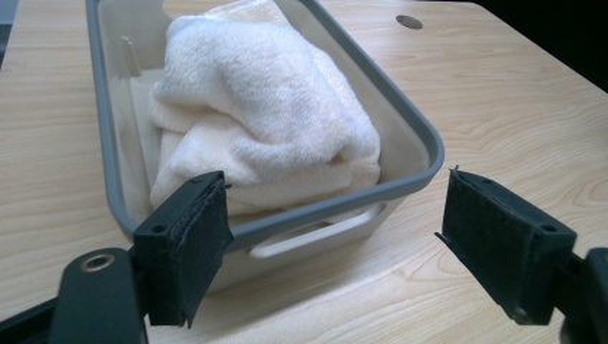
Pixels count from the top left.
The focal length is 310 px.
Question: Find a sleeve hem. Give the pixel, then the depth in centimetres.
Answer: Not found

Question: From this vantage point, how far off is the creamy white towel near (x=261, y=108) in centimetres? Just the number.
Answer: 17.8

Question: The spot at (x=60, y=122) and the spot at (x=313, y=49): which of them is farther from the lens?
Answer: spot at (x=60, y=122)

